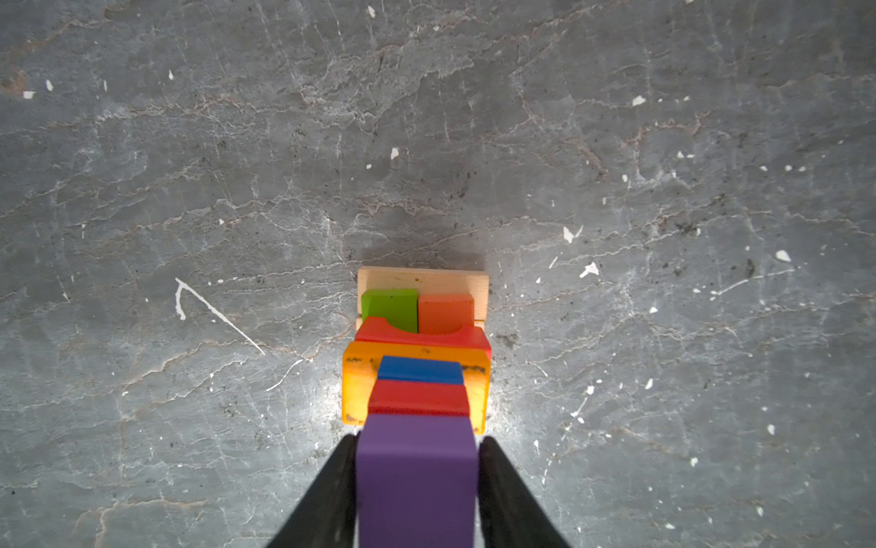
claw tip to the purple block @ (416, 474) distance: 1.8cm
